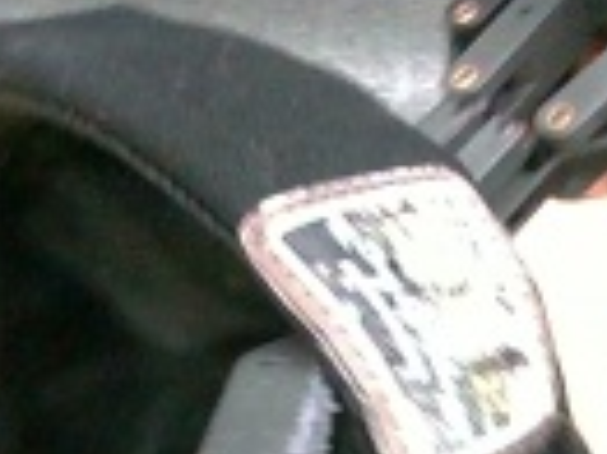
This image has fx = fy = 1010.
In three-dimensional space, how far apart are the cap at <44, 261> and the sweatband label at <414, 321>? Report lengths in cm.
9.4 cm.

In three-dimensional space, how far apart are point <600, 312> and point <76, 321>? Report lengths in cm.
22.5 cm.

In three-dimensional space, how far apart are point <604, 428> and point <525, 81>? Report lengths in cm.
14.4 cm.

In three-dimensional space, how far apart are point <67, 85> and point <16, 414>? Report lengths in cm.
10.5 cm.

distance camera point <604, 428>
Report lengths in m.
0.324 m.

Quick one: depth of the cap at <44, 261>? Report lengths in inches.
7.3 in.

